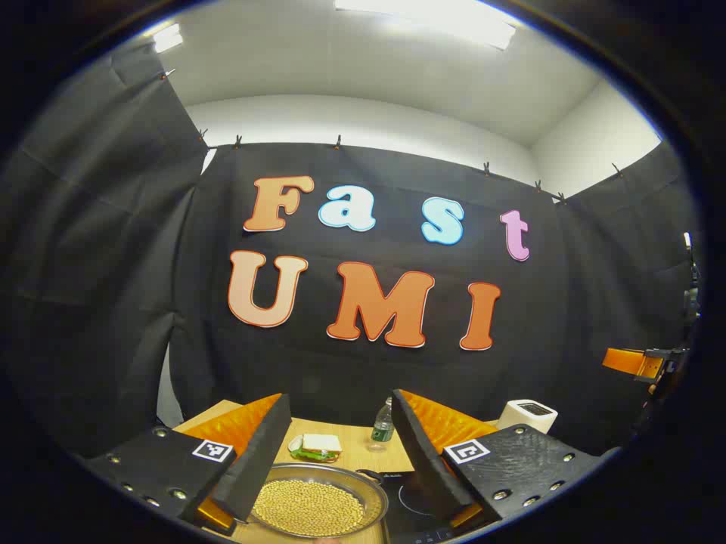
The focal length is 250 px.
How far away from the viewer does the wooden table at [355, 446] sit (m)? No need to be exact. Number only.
0.57
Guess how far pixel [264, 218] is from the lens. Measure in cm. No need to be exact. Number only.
90
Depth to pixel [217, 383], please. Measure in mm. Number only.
771
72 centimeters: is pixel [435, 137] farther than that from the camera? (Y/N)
Y
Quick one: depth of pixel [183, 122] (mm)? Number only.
711
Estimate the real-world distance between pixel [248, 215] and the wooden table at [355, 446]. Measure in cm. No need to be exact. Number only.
106
